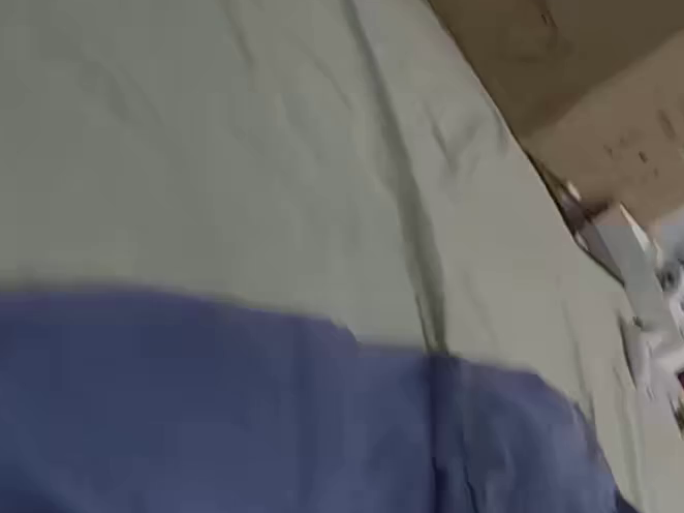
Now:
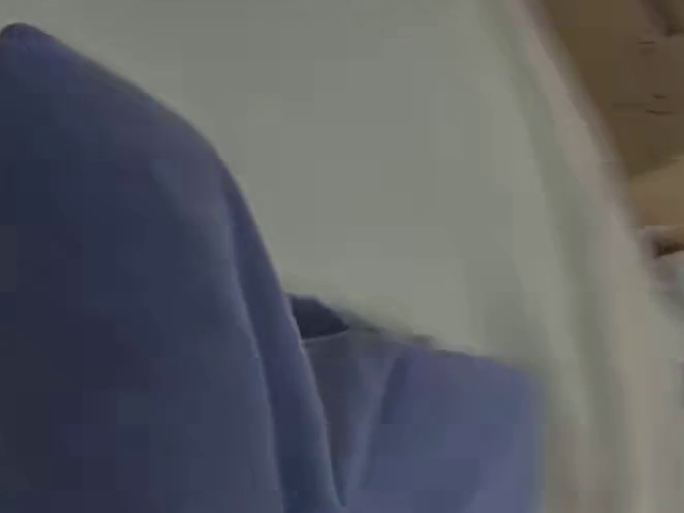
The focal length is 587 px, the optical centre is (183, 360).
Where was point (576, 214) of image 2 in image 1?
[420, 138]
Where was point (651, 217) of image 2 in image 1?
[565, 178]
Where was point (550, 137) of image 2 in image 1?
[388, 68]
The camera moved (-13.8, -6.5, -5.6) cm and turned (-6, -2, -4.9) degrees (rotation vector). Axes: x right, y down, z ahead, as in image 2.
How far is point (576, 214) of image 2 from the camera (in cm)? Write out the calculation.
Same point in image 1: (420, 138)
Lens distortion: too large to triangulate
Depth by eye ≈ 44.0 cm
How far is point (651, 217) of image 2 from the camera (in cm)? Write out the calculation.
Same point in image 1: (565, 178)
Lens distortion: too large to triangulate
Depth by eye ≈ 76.7 cm
